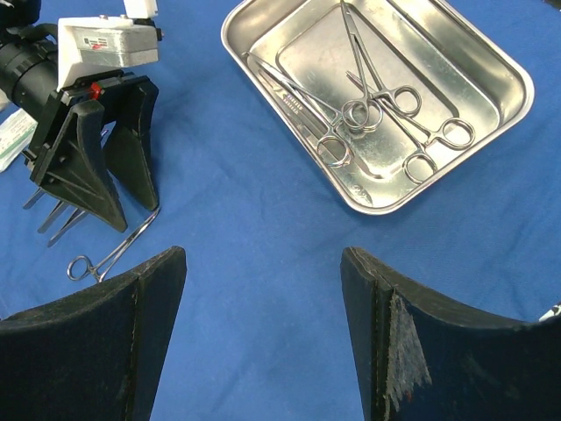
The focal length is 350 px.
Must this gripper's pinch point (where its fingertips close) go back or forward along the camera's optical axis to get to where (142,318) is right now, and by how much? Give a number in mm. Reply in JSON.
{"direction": "back", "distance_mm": 49}

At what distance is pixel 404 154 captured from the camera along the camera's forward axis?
30.0cm

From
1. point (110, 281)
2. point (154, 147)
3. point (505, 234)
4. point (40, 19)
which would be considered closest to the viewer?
point (110, 281)

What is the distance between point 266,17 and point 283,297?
27.3cm

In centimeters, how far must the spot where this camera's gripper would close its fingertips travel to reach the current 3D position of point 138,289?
6.1

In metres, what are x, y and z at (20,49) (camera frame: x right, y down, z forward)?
(-0.203, -0.128, 0.266)

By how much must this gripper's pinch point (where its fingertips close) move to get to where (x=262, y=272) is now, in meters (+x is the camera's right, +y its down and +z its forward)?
(-0.009, 0.036, 0.163)

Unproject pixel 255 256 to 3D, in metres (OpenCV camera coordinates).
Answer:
(-0.023, 0.039, 0.317)

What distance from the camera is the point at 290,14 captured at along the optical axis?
13.86 inches

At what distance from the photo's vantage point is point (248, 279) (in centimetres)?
31.4

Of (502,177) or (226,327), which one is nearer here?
(502,177)

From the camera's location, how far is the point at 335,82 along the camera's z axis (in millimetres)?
328

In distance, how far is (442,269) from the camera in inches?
10.74

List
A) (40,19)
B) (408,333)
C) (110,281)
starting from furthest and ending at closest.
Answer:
1. (40,19)
2. (110,281)
3. (408,333)

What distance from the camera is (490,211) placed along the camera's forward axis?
27.1 cm

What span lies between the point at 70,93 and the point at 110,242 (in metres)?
0.164

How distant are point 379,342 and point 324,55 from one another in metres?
0.308

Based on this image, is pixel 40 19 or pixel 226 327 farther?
pixel 40 19

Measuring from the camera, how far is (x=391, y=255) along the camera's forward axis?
0.285 metres

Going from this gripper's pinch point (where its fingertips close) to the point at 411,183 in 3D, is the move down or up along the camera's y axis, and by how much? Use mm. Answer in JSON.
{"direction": "up", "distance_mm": 42}

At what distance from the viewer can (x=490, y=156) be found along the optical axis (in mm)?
279

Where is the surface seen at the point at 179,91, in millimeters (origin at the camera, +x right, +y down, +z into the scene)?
(-111, -132, 373)

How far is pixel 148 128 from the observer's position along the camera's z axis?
1.078 ft

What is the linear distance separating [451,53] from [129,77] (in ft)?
0.919

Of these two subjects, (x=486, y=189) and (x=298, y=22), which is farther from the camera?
(x=298, y=22)

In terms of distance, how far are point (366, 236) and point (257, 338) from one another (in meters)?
0.130
